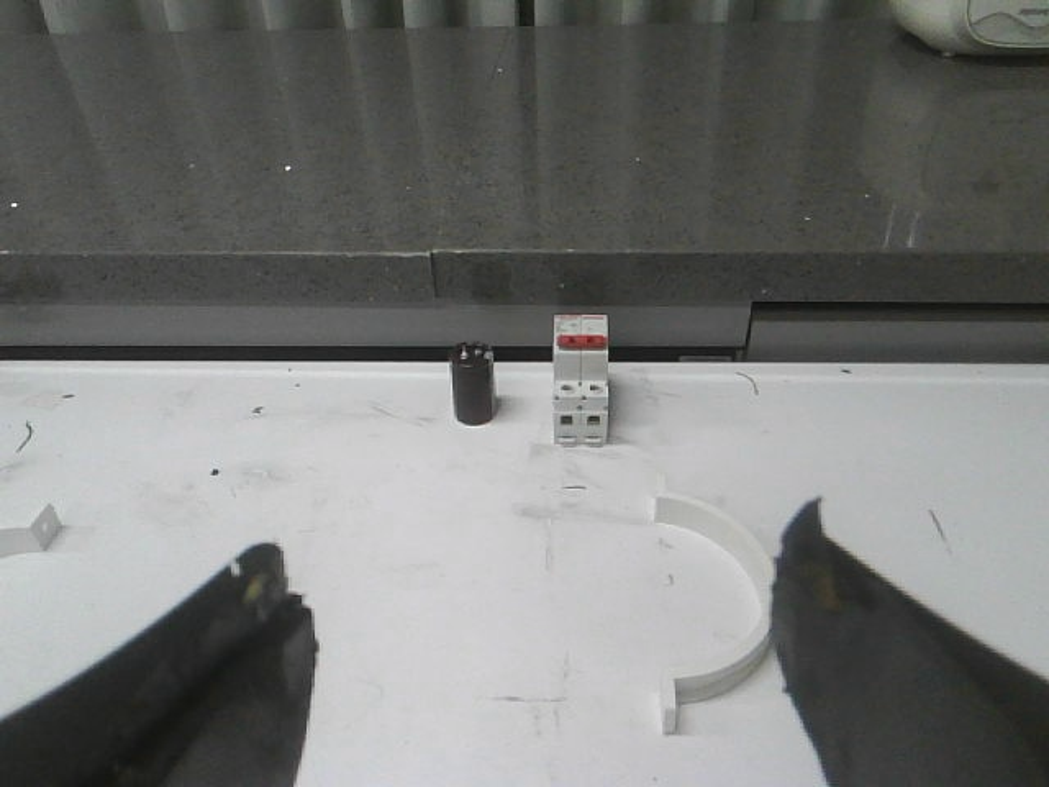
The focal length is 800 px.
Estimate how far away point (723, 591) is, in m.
0.44
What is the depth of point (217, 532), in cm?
48.5
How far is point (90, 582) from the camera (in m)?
0.46
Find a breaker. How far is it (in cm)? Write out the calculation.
Position in the image: (581, 335)
Edges: (581, 315), (581, 443)
Size in the image = 443 − 315 = 128 px
Actual size ≈ 8.4 cm
Depth = focal length × actual size / size in the image = 800 × 8.4 / 128 = 52.5 cm
